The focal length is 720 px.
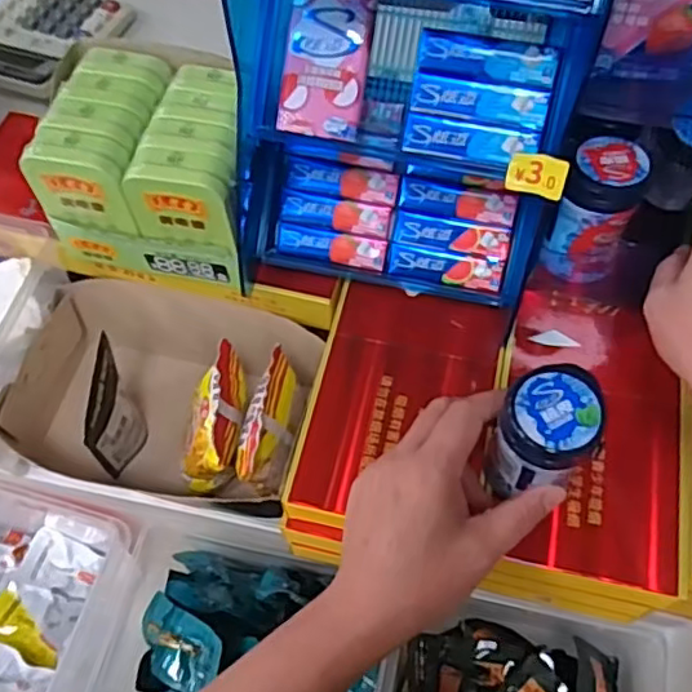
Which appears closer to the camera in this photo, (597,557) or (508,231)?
(597,557)

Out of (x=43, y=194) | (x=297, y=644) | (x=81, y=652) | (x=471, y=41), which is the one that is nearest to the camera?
(x=297, y=644)

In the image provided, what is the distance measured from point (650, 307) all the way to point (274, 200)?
234 mm

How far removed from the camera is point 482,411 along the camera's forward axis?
0.37 metres

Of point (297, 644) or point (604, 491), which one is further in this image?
point (604, 491)

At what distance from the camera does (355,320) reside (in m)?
0.46

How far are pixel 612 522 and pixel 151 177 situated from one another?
12.43 inches

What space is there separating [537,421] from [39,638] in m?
0.46

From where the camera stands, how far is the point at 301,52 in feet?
1.24

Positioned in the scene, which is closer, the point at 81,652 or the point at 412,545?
the point at 412,545

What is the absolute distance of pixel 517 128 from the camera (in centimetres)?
37.2

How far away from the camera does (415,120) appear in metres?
0.38

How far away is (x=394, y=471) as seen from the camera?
356 millimetres

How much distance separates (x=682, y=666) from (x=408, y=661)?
195 mm

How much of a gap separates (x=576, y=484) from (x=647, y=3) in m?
0.25

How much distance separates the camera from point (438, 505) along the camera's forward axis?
0.34 m

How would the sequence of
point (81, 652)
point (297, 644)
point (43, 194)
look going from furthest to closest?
1. point (81, 652)
2. point (43, 194)
3. point (297, 644)

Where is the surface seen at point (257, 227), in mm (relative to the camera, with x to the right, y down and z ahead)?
(-57, -76, 464)

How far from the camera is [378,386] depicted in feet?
1.43

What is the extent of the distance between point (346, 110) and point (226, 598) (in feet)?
1.11

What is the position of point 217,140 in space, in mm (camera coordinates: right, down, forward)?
(-73, -117, 409)

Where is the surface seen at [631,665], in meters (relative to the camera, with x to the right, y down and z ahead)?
(0.217, 0.242, 0.541)

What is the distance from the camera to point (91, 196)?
42.3 centimetres
